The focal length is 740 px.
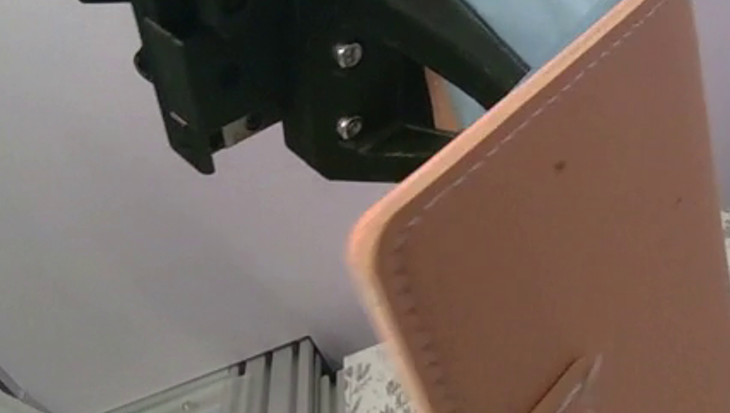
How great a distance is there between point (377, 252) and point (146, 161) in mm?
612

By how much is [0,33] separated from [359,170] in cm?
51.0

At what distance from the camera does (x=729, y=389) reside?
0.131 metres

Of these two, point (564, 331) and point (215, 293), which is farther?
point (215, 293)

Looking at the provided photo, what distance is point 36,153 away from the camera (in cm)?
65.4

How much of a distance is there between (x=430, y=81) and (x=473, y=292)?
10.9 cm

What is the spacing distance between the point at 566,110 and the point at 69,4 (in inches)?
22.85

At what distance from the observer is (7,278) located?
0.709m

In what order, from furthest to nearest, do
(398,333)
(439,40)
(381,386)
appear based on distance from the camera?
(381,386) > (439,40) > (398,333)

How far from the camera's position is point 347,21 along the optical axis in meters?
0.167

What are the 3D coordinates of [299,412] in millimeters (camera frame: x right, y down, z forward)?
(-58, 186, 666)

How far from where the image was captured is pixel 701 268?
11.7cm

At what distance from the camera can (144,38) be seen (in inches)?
7.15

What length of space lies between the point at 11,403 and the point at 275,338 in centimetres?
36.6

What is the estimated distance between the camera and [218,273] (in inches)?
28.13

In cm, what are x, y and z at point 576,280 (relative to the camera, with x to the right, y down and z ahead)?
(2.9, 1.0, 9.8)

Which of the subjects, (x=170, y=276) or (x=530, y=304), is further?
(x=170, y=276)

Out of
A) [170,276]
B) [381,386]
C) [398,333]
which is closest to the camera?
[398,333]

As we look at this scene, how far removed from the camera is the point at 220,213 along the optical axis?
2.248 feet

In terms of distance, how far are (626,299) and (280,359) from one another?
26.16 inches

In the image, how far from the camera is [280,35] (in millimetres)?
182

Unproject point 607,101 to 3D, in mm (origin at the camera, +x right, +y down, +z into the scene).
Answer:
(32, -14, 96)

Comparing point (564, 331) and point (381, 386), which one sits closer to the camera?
point (564, 331)
